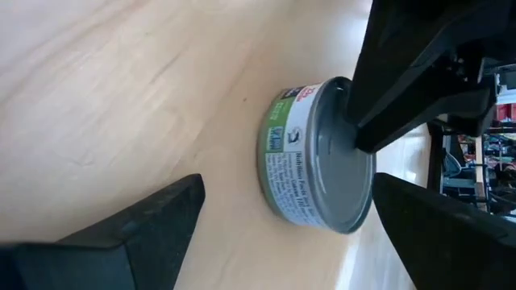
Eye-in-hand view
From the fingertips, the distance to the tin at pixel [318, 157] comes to 0.9 inches.
